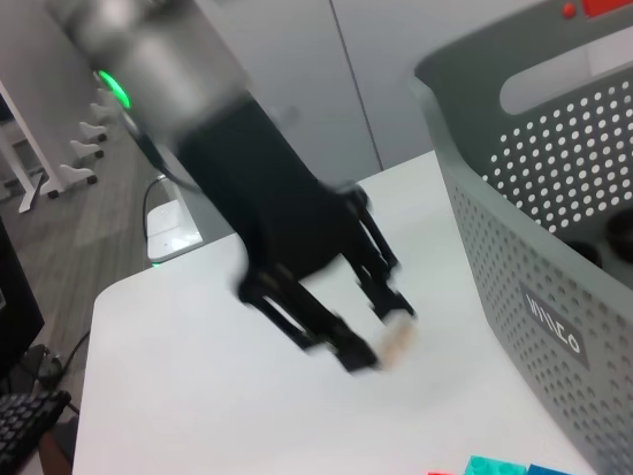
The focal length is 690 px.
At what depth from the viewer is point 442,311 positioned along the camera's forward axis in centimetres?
50.8

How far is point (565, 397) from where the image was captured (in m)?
0.345

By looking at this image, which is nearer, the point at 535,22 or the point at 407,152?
the point at 535,22

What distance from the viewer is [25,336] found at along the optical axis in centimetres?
93.7

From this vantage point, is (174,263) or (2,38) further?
(2,38)

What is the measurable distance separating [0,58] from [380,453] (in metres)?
3.369

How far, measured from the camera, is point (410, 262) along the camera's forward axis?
0.575m

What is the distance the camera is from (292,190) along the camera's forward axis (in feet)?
1.171

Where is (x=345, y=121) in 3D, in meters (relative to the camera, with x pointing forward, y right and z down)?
(0.823, 0.035, -0.138)

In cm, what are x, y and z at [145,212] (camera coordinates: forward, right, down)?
(274.3, -66.9, -9.9)

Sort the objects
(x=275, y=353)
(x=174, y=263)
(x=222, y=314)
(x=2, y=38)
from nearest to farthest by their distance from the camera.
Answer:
1. (x=275, y=353)
2. (x=222, y=314)
3. (x=174, y=263)
4. (x=2, y=38)

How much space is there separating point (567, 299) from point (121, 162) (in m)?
3.338

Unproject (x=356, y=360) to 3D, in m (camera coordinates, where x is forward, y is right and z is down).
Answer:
(0.378, 0.022, 0.067)

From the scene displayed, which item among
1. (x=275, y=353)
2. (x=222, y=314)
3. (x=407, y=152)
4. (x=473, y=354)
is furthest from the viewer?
(x=407, y=152)

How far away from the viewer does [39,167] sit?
3.701 metres

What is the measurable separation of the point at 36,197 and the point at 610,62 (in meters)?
3.108

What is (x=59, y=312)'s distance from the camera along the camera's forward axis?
2290 mm

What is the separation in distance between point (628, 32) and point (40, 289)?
222.6cm

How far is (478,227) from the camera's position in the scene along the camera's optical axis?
0.368 metres

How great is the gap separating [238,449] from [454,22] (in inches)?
21.09

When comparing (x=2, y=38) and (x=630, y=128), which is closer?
(x=630, y=128)

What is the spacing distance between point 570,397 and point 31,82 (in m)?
3.652

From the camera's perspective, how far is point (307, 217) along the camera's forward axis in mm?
361
